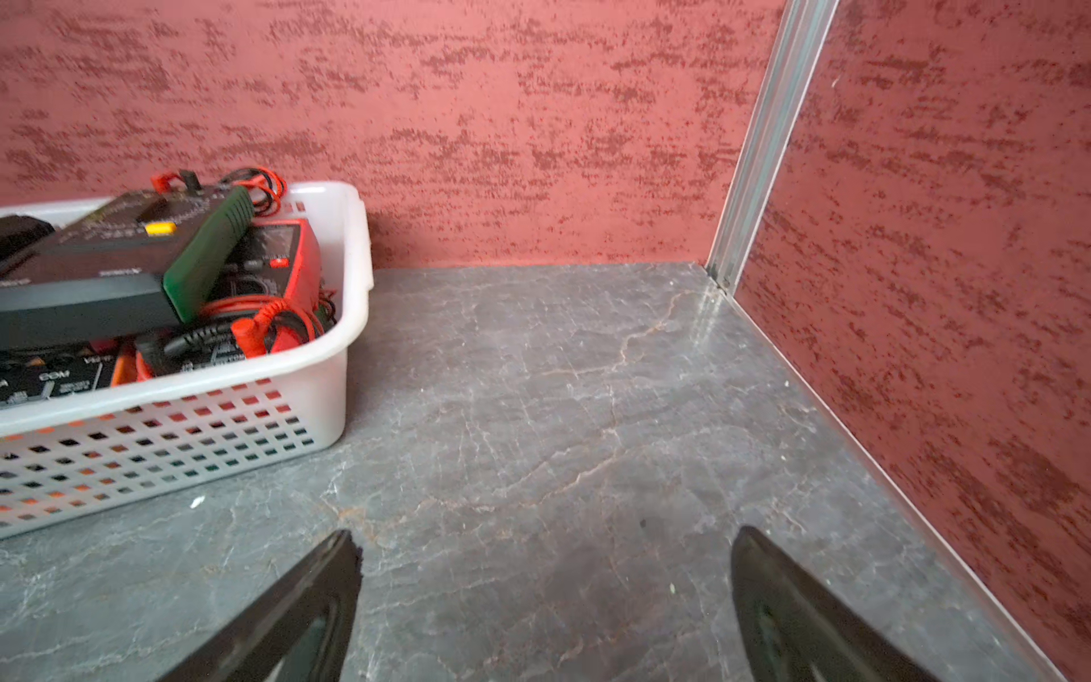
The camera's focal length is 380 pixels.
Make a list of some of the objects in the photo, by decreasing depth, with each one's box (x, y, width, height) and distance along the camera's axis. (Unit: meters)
1. red black multimeter: [138, 219, 183, 161], 0.281 m
2. white plastic basket: [0, 182, 373, 356], 0.196 m

